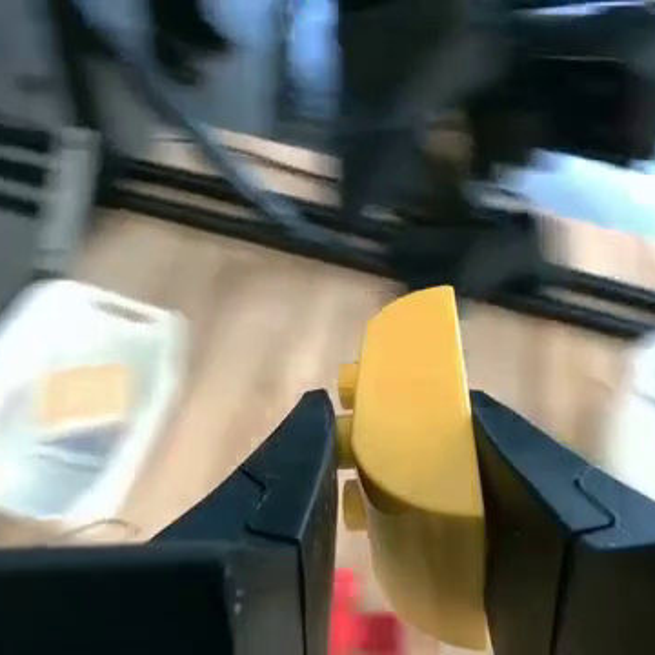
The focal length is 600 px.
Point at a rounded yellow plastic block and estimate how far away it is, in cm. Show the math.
Location: (415, 461)
Edge pixels: (361, 480), (476, 466)
Span in pixels = sqrt((476 - 361)^2 + (480 - 466)^2) = 116 px
True span ≈ 1.7 cm
Depth = focal length * true span / span in pixels = 600 * 1.7 / 116 = 8.8 cm
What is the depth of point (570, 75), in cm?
21.4
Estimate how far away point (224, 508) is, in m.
0.065
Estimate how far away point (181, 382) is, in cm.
57.8
